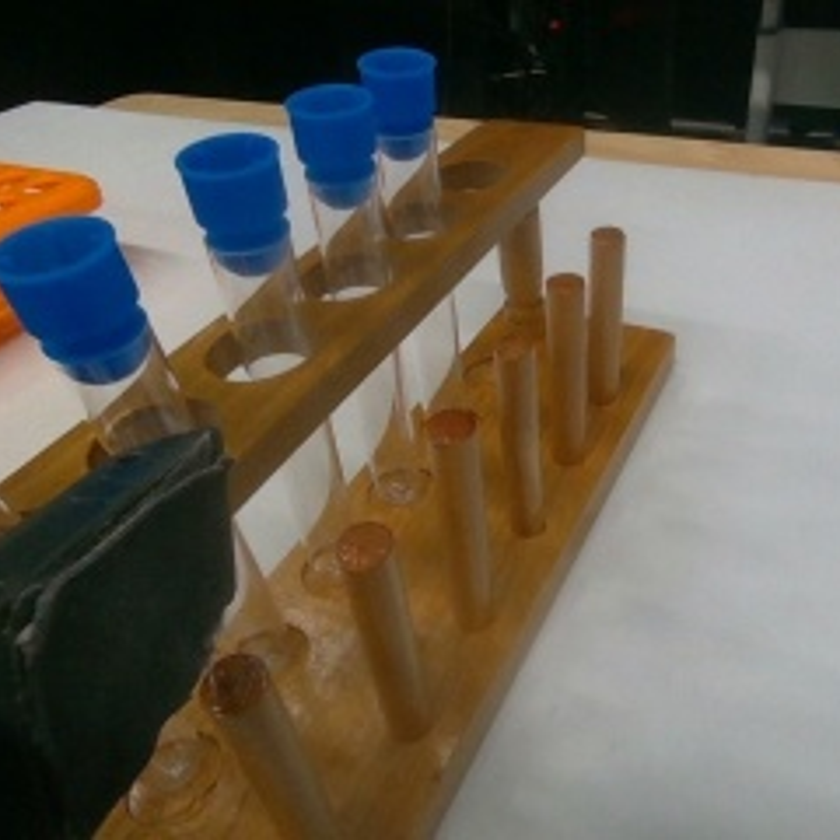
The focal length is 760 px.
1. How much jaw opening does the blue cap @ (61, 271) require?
0.014 m
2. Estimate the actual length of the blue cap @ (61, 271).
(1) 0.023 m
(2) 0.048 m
1
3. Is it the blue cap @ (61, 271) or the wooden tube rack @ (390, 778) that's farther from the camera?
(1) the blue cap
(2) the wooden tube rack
2
